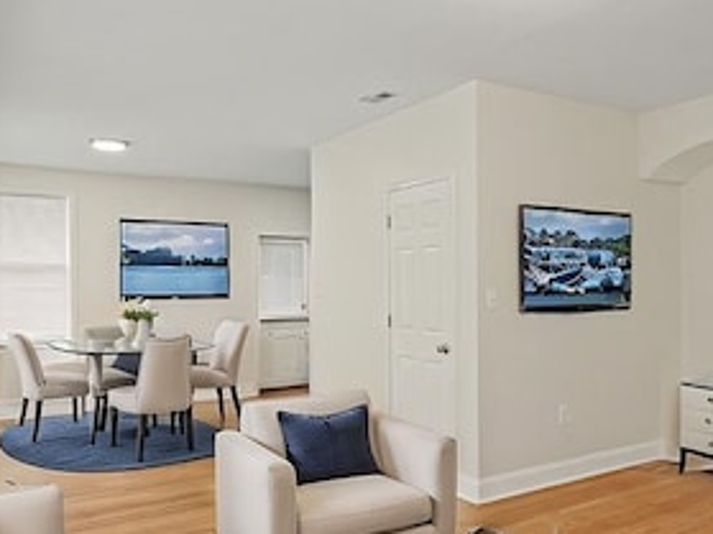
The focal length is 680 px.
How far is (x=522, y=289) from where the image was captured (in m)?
4.13

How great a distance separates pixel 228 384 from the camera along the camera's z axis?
6.20 m

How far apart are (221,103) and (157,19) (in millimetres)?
1394

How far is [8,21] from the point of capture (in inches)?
133

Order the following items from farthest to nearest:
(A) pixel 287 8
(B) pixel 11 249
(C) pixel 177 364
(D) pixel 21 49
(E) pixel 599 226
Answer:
(B) pixel 11 249 → (C) pixel 177 364 → (E) pixel 599 226 → (D) pixel 21 49 → (A) pixel 287 8

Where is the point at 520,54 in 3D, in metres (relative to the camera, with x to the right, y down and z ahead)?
(0.88, -1.12, 3.61)

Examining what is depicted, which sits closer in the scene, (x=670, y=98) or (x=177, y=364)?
(x=670, y=98)

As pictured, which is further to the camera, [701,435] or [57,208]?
[57,208]

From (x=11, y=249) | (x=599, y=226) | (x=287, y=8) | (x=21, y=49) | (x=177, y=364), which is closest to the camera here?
(x=287, y=8)

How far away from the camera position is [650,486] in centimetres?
411

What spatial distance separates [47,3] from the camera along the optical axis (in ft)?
10.3

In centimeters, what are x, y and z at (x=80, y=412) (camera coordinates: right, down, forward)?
(-264, 143, 682)

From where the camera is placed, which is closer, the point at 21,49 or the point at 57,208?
the point at 21,49

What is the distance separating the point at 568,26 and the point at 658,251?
2.20 m

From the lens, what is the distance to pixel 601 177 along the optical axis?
14.9 ft

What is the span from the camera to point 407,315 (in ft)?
15.3

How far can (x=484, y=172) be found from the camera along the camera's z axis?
13.2ft

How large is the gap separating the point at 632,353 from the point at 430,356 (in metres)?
1.46

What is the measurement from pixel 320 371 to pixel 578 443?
226 centimetres

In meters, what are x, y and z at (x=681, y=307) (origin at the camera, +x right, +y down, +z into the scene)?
(2.41, 0.31, 4.85)

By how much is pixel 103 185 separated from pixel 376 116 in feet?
12.0

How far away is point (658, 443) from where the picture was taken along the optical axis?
4.74 meters

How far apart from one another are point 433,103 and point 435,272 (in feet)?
3.58
